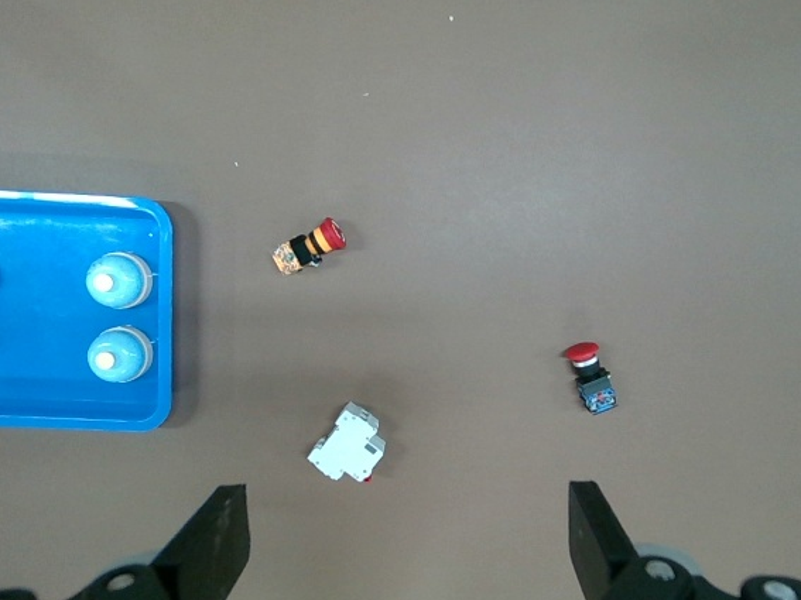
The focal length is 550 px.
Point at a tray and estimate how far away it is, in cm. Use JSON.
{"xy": [47, 236], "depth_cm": 62.0}
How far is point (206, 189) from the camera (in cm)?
62.1
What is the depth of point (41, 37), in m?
0.60
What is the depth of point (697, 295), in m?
0.65
